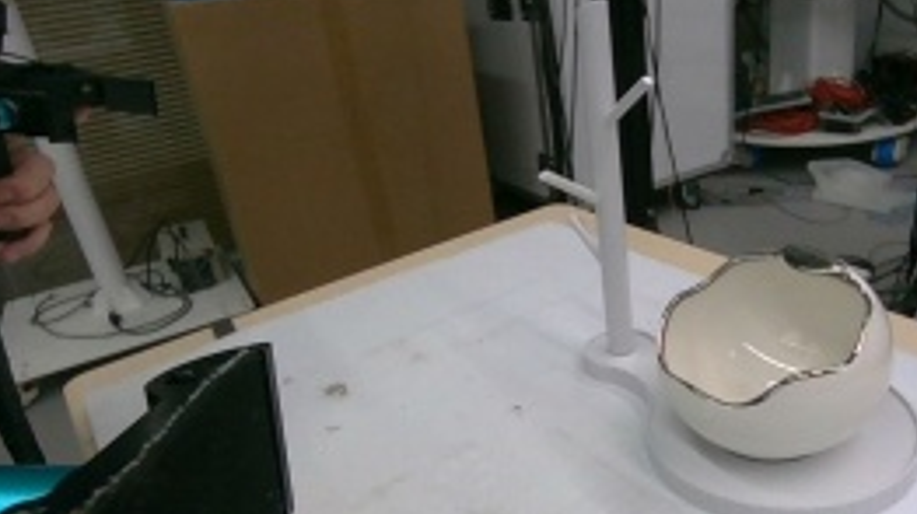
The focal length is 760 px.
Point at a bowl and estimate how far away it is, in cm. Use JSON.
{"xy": [778, 333], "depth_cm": 47.5}
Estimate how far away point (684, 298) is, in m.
0.48
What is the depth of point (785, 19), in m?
3.00
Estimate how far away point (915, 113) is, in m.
2.96
